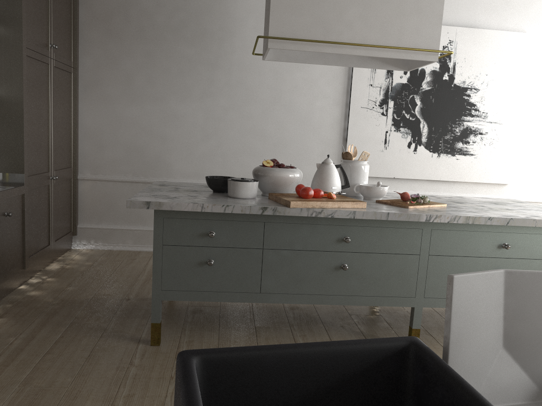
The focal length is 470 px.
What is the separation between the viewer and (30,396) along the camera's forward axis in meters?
1.79

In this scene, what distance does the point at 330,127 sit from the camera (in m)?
4.06

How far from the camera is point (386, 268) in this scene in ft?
7.62

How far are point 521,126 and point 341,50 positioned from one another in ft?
8.55

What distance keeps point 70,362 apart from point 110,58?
103 inches

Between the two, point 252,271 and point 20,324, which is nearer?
point 252,271

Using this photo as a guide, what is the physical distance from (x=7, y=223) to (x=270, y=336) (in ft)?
5.41

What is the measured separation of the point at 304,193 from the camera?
2234mm

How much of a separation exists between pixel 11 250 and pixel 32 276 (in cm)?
45

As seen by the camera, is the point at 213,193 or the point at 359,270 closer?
the point at 359,270

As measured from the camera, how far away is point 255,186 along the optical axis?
7.71ft

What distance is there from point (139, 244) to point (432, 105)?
9.17 ft

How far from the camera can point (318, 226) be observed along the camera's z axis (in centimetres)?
226

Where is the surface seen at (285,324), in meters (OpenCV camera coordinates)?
(0.08, 0.68, 2.63)

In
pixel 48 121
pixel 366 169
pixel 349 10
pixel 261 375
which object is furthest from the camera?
pixel 48 121

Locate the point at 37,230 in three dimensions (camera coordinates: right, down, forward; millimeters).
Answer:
(-1593, 186, 3207)

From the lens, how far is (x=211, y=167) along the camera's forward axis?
158 inches

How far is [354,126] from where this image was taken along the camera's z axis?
13.3ft

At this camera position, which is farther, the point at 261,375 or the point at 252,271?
the point at 252,271

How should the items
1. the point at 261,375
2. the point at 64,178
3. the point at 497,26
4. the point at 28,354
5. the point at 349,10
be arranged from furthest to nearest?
1. the point at 497,26
2. the point at 64,178
3. the point at 349,10
4. the point at 28,354
5. the point at 261,375

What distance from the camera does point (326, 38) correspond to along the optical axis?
7.88 ft

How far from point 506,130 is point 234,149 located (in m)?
2.41

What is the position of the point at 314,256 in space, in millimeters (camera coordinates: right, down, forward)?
(209, 258, 2279)
